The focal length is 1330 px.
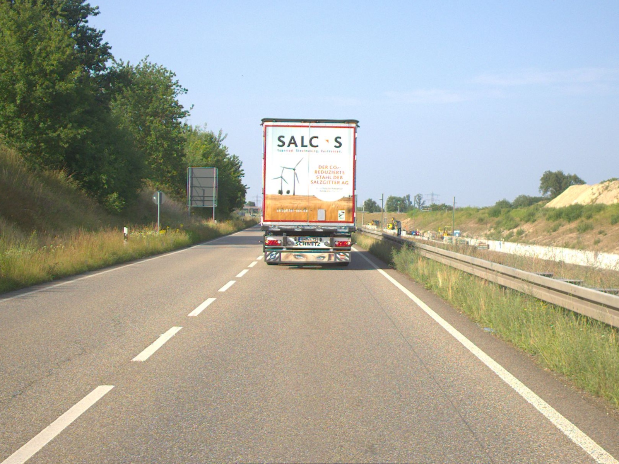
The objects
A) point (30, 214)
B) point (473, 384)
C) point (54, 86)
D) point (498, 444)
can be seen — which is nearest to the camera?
point (498, 444)

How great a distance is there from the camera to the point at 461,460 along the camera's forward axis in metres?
8.51

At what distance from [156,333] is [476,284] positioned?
7.14m

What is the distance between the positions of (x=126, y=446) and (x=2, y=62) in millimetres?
53328

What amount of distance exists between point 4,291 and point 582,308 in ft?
42.0

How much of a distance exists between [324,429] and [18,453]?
227 cm

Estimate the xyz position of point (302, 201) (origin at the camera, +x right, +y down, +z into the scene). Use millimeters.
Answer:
(-191, -789, 34821)

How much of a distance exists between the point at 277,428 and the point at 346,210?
83.5 feet

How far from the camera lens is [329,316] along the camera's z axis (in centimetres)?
2017

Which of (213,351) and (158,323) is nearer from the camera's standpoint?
(213,351)

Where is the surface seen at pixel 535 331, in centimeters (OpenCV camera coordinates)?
(268, 117, 1570)

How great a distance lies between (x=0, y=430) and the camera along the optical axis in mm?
9446

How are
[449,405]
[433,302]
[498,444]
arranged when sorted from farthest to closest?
[433,302]
[449,405]
[498,444]

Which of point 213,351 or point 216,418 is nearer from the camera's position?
point 216,418

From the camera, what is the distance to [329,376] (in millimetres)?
12700

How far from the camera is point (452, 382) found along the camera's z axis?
40.2 feet

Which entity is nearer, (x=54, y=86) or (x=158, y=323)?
(x=158, y=323)

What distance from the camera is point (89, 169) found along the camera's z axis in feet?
228

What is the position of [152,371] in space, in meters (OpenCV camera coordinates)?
(-1.54, 1.35, 12.99)

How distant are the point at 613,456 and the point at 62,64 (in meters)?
54.1

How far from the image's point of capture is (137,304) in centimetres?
2244

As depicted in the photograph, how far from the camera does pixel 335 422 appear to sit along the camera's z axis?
32.7 feet

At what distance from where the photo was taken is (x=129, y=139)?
75.0 m
